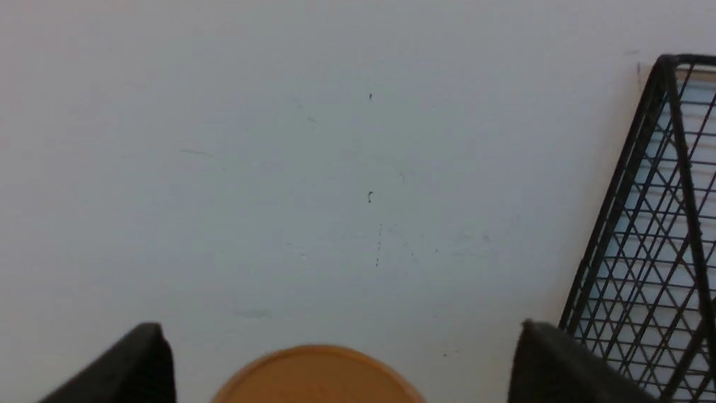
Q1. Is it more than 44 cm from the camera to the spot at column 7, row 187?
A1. No.

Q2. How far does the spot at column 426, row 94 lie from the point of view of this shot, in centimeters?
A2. Approx. 26.9 cm.

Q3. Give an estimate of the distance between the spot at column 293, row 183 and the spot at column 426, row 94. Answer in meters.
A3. Approx. 0.073 m.

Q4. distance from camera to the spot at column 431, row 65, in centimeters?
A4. Approx. 26.2 cm.

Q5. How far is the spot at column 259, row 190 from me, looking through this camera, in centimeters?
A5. Approx. 29.5 cm.

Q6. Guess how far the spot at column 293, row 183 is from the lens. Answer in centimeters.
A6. Approx. 29.3 cm.

